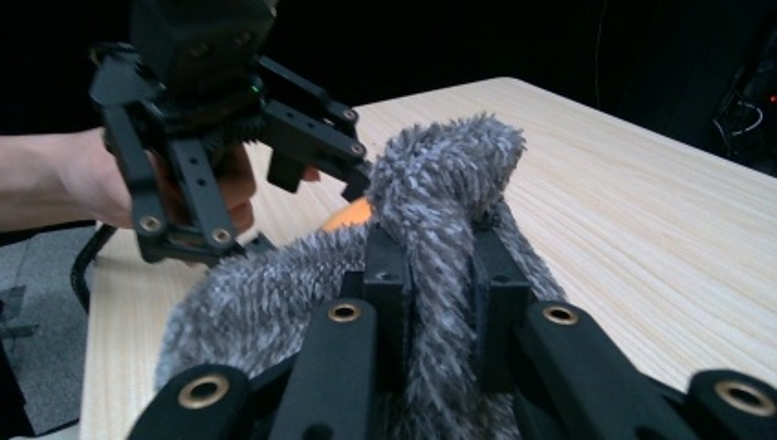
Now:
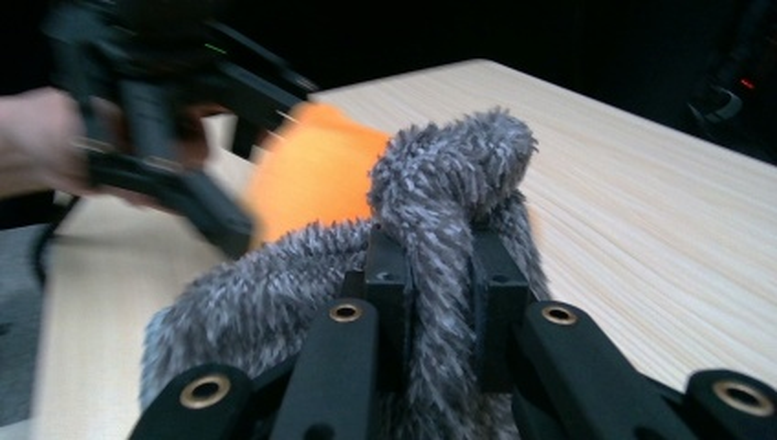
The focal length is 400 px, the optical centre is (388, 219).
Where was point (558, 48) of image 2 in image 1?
[578, 64]
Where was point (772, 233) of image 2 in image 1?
out of view
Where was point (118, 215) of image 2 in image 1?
hidden
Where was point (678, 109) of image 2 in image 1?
[702, 125]
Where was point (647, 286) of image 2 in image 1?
[674, 309]
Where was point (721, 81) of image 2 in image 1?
[747, 98]
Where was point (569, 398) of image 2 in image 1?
on the gripper
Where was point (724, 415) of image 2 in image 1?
on the gripper
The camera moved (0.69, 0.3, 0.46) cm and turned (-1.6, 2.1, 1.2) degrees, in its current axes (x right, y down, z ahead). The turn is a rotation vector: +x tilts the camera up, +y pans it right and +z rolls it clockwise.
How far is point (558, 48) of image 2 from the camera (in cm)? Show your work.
Match in image 1: (578, 64)
Lens distortion: small
With the camera's turn undone = (578, 64) rotated by (1.6, -2.1, -1.2) degrees = (559, 50)
Shift in y = 50 − 48 = 2 px, too small to triangulate
Depth ≈ 135.8 cm
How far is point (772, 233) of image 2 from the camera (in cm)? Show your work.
Match in image 1: out of view, so can't triangulate
Depth ≈ 30.8 cm
